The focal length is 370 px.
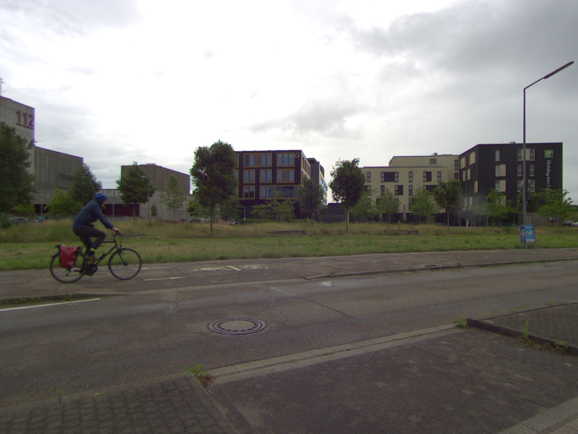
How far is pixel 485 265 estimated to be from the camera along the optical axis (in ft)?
40.4

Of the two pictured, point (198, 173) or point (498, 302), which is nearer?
point (498, 302)

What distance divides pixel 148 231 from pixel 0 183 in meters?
9.11

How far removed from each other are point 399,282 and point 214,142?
21.5 metres

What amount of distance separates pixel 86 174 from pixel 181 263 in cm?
4066

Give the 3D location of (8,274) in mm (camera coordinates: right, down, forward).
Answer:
(-6968, 1379, 9289)

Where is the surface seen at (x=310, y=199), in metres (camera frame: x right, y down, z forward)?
(2.76, -2.07, 46.87)

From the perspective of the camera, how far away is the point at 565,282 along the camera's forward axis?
29.7 feet

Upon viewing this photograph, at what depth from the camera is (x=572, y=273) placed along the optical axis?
10.5 m

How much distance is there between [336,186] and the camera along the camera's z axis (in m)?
32.4

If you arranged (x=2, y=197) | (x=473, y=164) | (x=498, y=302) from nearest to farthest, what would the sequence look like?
(x=498, y=302), (x=2, y=197), (x=473, y=164)

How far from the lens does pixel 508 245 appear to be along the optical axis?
63.1 ft

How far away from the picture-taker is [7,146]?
2125 centimetres

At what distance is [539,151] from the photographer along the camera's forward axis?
73777 mm

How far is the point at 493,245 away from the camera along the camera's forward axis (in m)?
19.1

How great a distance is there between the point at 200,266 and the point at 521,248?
1500 cm

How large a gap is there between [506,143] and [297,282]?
80.9 m

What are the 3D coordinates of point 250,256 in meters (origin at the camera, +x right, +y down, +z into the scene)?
(-1.36, 1.34, 13.10)

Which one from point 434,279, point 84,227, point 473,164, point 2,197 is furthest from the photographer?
point 473,164

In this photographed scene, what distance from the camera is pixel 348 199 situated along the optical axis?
3277cm

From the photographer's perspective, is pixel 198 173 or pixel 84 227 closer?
pixel 84 227

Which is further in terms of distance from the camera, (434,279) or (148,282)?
(434,279)

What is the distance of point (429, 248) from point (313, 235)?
35.0 feet
